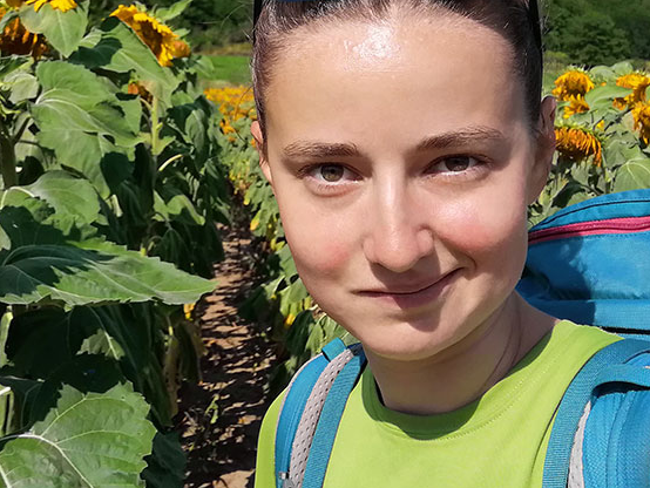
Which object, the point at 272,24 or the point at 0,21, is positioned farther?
the point at 0,21

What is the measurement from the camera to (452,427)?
115 cm

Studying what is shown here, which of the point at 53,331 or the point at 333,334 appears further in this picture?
the point at 333,334

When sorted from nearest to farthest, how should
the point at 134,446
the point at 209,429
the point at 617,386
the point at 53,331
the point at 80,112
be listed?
the point at 617,386 < the point at 134,446 < the point at 53,331 < the point at 80,112 < the point at 209,429

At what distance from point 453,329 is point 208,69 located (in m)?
5.05

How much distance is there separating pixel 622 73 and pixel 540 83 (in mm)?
4473

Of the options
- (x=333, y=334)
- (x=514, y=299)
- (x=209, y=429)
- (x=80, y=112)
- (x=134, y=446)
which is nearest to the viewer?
(x=514, y=299)

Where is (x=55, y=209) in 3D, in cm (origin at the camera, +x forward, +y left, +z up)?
(203, 60, 8)

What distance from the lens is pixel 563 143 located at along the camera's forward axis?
3.78 metres

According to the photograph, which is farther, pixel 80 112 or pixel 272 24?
pixel 80 112

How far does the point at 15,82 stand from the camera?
2320 millimetres

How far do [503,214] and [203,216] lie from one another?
4.81m

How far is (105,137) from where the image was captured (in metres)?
2.60

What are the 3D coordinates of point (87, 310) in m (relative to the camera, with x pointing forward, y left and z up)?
(1.92, 0.49, -0.14)

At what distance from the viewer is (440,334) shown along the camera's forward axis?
106 cm

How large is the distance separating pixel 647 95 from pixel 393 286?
3.76 m

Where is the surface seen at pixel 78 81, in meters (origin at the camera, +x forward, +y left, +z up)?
(2.36, 0.64, 0.42)

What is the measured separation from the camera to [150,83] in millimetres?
3743

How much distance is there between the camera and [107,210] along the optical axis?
2.82m

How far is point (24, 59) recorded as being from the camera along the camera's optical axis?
250 centimetres

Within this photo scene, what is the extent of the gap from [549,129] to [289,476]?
0.55 metres

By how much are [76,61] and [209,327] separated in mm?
4951

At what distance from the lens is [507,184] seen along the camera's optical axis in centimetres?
105
